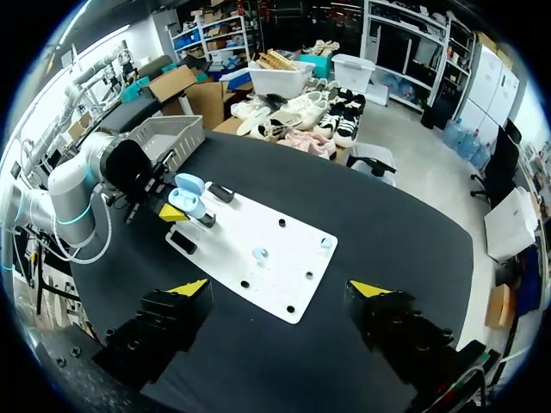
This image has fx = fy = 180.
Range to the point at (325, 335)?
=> 230 mm
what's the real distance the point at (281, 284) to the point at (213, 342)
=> 156 mm
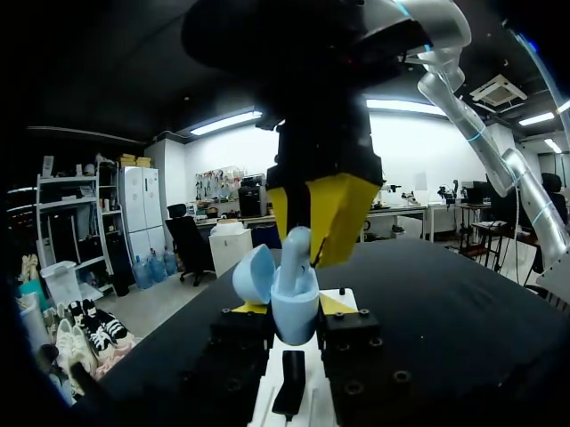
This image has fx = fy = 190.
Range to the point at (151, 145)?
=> 2774 mm
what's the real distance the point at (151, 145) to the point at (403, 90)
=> 4903 mm
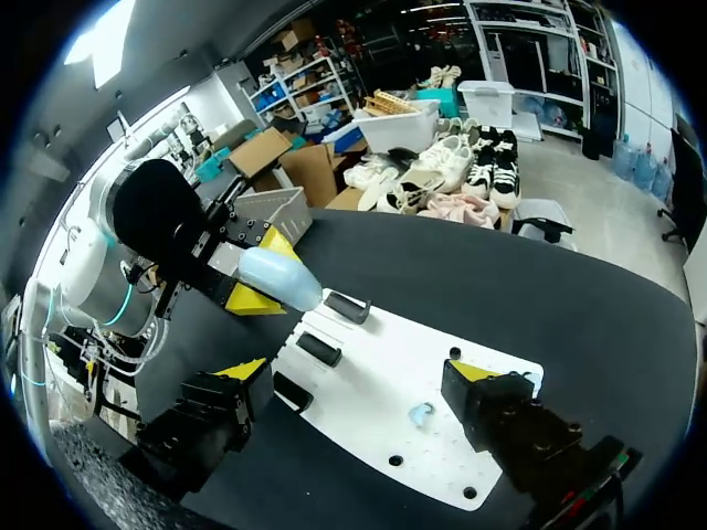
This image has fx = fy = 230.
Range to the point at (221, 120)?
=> 3307 mm
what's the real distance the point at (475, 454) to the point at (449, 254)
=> 248 mm
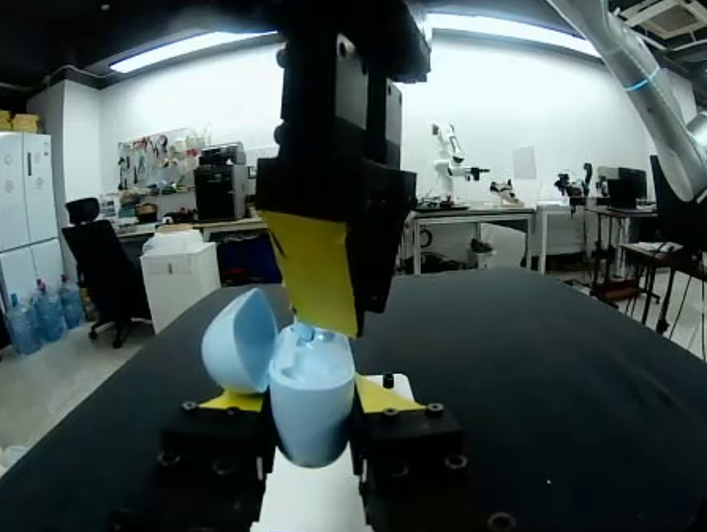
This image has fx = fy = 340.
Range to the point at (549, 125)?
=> 2821 mm
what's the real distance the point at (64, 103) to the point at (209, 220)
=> 2183 mm
